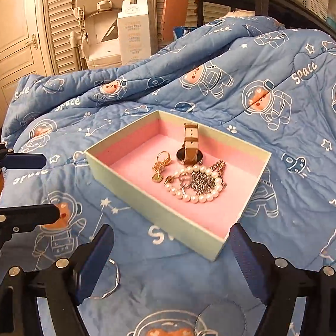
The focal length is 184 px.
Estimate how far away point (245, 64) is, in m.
0.283
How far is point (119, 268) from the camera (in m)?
0.164
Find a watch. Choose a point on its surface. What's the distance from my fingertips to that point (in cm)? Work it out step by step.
Where the fingertips would meet: at (172, 226), depth ≈ 12.9 cm
Watch: at (189, 150), depth ≈ 23.3 cm
Ahead = object depth − fingertip depth = 23.3 − 12.9 = 10.4 cm
Right of the fingertips ≈ 2.3 cm
Down from the fingertips ≈ -6.9 cm
Straight-line distance = √(ahead² + right² + down²) = √(10.4² + 2.3² + (-6.9)²) = 12.7 cm
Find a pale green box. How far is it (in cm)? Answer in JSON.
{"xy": [138, 197], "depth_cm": 18.3}
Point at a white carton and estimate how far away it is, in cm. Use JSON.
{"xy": [133, 28], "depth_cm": 48.4}
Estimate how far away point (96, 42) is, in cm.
103.3
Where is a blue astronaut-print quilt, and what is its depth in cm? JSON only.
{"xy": [320, 192], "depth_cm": 22.1}
